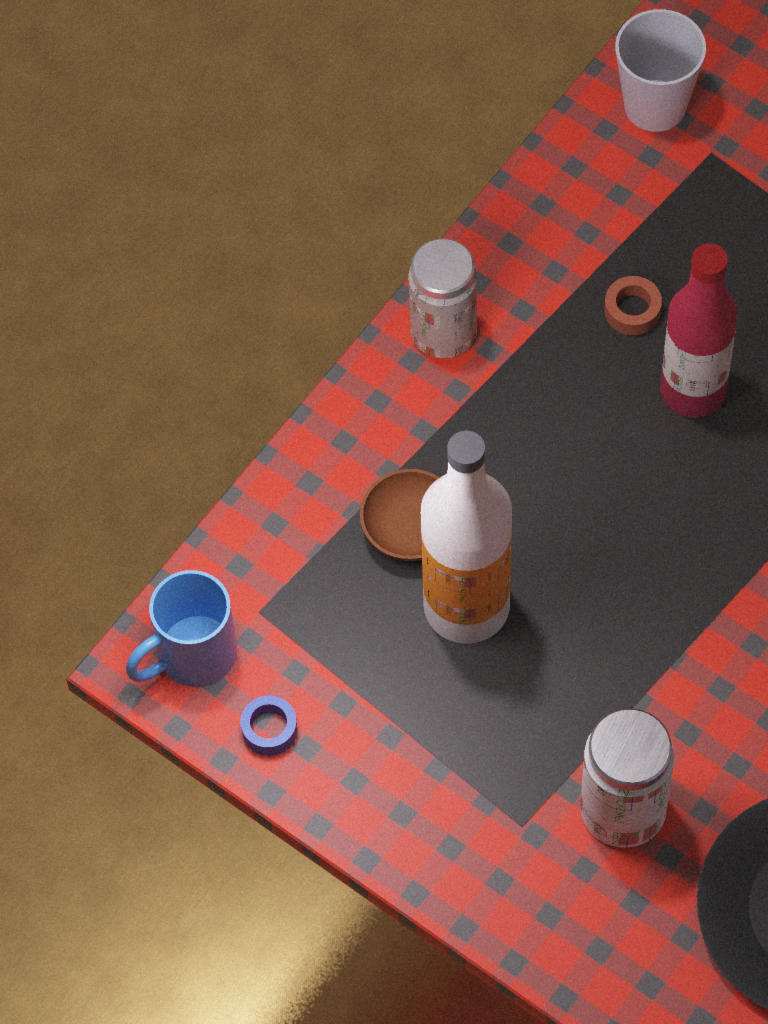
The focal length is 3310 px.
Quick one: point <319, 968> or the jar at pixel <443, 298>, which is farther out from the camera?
point <319, 968>
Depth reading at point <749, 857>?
280 cm
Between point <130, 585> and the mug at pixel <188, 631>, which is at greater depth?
point <130, 585>
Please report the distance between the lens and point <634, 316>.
302 cm
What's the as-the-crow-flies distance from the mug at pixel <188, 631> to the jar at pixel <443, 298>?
37 cm
